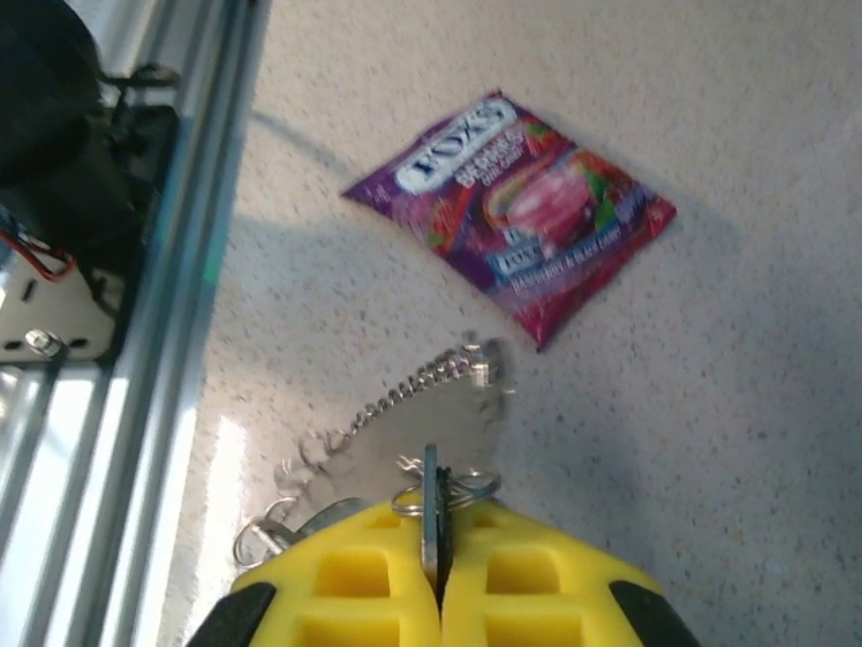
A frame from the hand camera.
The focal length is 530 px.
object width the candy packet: 0.154 m.
